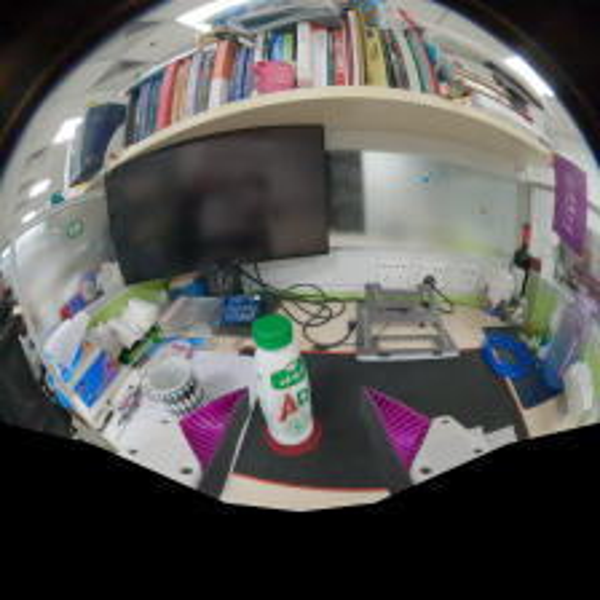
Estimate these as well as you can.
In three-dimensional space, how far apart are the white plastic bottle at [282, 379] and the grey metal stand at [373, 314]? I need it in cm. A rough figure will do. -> roughly 35 cm
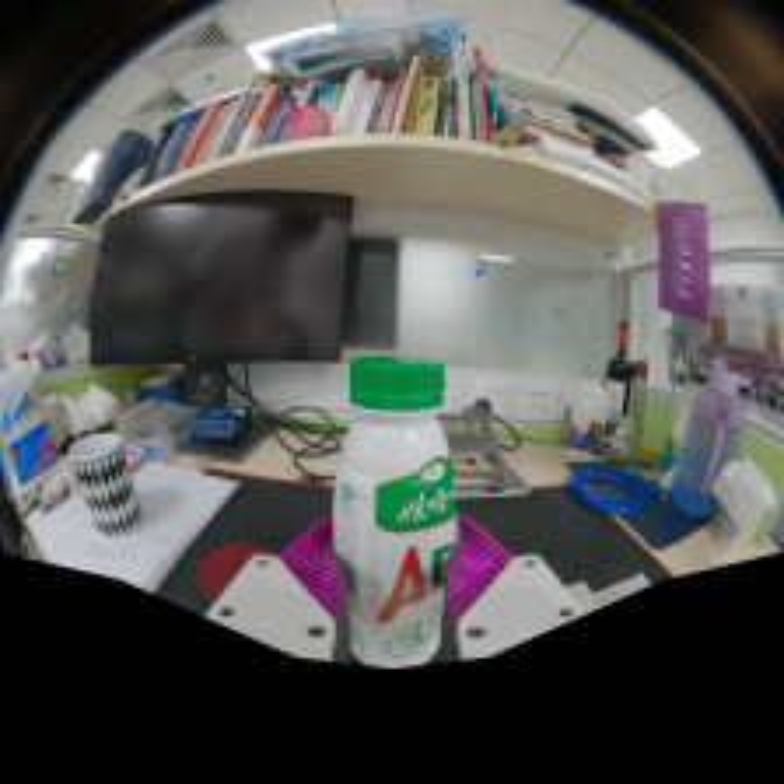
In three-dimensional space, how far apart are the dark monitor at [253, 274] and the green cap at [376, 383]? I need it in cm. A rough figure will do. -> roughly 49 cm
